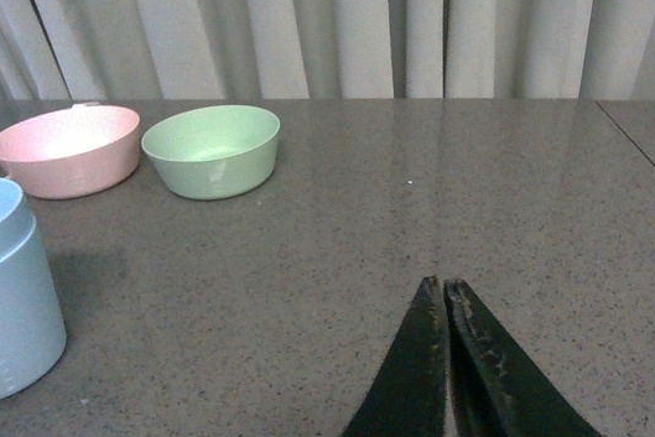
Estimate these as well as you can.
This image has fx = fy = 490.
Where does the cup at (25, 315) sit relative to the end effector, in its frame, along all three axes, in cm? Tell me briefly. Head 18.8 cm left, 11.2 cm down and 10.1 cm forward.
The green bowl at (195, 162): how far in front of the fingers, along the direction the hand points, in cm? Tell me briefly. Roughly 26.2 cm.
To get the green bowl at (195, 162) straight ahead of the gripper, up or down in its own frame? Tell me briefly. Go down.
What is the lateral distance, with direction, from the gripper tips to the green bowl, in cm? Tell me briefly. Just about 15.7 cm left.
